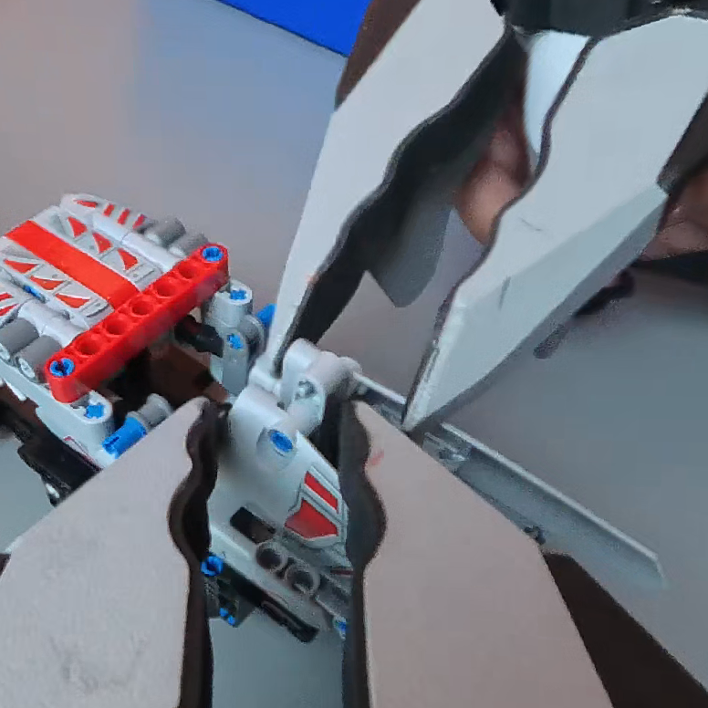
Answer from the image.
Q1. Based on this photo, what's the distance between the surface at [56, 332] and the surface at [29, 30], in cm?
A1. 26.8 centimetres

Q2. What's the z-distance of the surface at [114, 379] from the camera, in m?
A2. 0.178 metres

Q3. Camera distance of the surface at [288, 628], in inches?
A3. 7.2 inches

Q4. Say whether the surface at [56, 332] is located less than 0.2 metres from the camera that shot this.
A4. Yes

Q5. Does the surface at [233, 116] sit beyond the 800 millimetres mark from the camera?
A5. No

